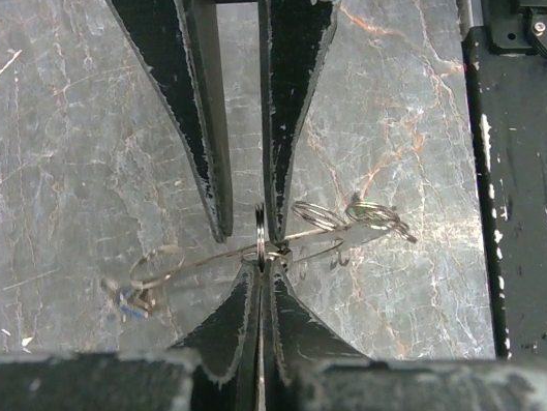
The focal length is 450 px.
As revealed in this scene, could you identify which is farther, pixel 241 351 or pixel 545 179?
pixel 545 179

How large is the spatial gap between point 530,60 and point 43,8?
0.408 meters

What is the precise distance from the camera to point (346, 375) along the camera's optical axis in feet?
0.104

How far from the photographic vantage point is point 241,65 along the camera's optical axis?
0.366 meters

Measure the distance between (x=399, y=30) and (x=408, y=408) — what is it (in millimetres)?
384

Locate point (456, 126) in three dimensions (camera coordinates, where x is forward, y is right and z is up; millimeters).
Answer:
(344, 140, 60)

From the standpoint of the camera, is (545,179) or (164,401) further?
(545,179)

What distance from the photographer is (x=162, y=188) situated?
0.341 metres

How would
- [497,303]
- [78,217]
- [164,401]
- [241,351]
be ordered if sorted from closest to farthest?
1. [164,401]
2. [241,351]
3. [497,303]
4. [78,217]

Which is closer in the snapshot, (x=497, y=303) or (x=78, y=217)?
(x=497, y=303)

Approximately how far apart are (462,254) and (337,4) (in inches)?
10.58

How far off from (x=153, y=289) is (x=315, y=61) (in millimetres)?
258

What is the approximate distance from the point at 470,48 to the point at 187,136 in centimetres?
32.6

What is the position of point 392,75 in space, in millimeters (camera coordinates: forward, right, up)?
(358, 94, 103)

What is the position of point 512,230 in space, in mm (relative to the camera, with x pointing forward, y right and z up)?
(323, 172, -18)

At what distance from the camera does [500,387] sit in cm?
3.1

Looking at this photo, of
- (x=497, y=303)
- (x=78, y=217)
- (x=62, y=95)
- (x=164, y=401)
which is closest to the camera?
(x=164, y=401)

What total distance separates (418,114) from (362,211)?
0.090m

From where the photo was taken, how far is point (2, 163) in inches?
13.87

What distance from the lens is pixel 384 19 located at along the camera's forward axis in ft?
1.219

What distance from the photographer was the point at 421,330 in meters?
0.308

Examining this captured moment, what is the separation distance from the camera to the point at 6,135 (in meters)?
0.358

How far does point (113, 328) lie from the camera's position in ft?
1.038
